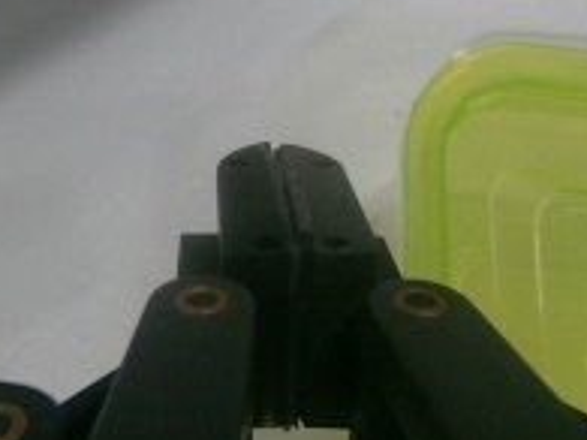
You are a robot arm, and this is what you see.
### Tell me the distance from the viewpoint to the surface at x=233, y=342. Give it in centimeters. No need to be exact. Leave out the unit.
7

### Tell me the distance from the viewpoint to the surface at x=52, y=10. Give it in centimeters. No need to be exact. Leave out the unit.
15

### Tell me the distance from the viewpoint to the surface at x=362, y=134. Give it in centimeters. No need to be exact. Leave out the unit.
16

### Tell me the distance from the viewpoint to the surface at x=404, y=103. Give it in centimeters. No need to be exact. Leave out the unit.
17

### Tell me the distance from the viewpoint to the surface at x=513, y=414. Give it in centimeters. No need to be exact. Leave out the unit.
6

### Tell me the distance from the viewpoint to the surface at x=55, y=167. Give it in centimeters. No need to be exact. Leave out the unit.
15

